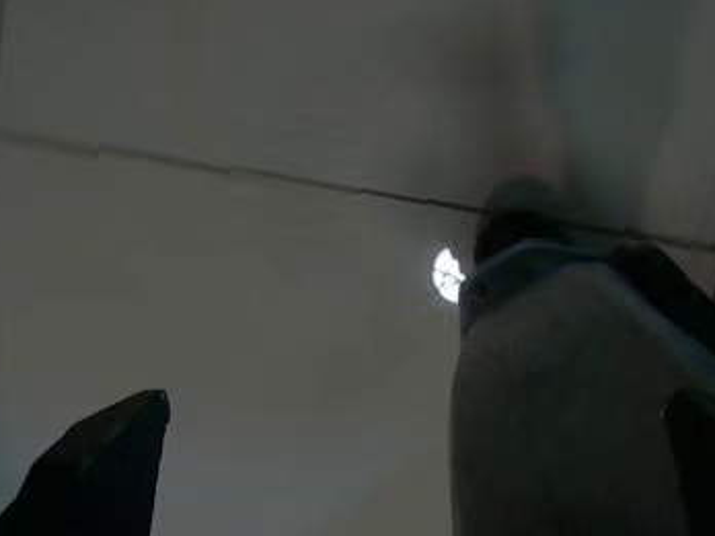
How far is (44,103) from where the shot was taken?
2.125 feet

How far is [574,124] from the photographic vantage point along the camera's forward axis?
59.8 centimetres

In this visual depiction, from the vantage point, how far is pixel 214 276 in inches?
25.78

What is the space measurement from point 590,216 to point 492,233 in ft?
0.230

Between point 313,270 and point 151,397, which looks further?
point 313,270

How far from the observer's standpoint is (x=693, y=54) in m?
0.577

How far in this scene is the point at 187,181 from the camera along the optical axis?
2.116 feet

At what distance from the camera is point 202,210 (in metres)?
0.648

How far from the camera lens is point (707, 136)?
582mm

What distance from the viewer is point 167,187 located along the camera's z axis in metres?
0.648

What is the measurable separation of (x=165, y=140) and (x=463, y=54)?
0.749 ft

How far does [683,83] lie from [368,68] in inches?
8.55

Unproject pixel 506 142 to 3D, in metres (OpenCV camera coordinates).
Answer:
(0.106, -0.089, 0.608)

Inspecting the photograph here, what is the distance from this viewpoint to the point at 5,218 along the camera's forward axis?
66.9 centimetres

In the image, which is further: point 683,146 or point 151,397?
point 683,146

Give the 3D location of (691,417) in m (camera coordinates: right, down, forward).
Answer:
(0.041, 0.018, 0.101)

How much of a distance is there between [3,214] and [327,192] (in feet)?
0.852

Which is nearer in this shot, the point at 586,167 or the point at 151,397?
the point at 151,397

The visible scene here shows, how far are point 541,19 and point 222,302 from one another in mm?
312

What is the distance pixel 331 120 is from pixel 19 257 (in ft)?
0.899

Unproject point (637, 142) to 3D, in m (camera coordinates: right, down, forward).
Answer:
(0.195, -0.086, 0.588)
